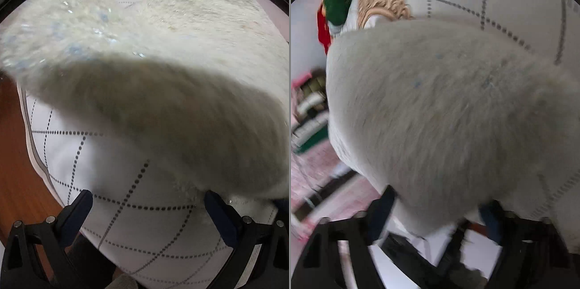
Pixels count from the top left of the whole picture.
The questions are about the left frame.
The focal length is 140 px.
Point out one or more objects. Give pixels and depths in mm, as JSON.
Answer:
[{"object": "dotted grid", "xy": [122, 206], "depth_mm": 101}]

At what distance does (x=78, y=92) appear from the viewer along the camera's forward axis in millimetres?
107

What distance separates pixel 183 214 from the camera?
0.096 m

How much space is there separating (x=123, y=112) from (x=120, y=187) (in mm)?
59

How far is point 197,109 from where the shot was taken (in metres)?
0.100

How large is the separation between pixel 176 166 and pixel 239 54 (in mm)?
190

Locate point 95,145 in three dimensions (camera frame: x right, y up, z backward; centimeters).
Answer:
(-4.0, 0.0, -10.5)

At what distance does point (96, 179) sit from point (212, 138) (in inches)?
3.96

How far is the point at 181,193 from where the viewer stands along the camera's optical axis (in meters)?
0.099

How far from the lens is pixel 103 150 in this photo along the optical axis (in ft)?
0.343

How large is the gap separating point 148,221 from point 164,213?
1.4cm

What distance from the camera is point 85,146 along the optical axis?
0.106 metres

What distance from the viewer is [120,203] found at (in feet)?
0.334

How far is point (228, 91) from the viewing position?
0.349ft

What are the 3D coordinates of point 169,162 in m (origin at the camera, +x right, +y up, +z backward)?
(0.019, -0.013, -0.099)
